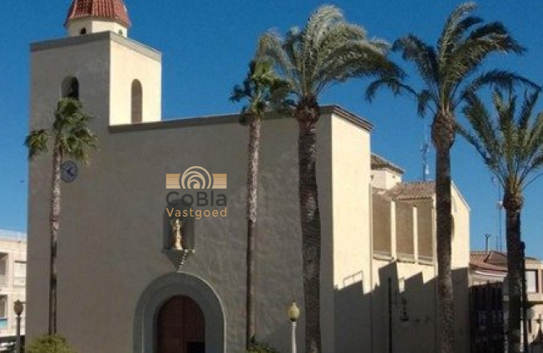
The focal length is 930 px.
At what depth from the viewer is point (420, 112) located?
27362 millimetres

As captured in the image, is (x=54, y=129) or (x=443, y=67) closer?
(x=443, y=67)

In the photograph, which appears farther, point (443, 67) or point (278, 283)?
point (278, 283)

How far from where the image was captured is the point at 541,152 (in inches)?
1128

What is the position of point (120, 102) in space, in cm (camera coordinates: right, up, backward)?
(-605, 298, -3716)

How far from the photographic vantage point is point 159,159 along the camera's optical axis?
3538 cm

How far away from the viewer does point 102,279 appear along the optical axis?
3583 cm

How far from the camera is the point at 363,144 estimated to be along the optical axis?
1423 inches

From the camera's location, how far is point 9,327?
62002mm

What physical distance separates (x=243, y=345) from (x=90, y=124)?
10.8 metres

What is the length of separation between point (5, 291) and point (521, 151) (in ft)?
144

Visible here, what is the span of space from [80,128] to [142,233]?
4.82m

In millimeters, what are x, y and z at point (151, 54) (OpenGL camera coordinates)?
(-5051, 5155, -39096)

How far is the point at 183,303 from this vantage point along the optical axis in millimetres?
34955

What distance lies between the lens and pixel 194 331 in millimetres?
34845

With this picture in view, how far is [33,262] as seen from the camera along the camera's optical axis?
36946 millimetres

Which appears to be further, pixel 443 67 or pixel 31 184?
pixel 31 184

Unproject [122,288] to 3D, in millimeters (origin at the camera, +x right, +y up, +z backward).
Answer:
(-5713, -4312, -35397)

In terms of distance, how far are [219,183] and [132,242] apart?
4.29 m

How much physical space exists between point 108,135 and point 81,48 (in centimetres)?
386

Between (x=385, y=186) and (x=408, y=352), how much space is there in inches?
383
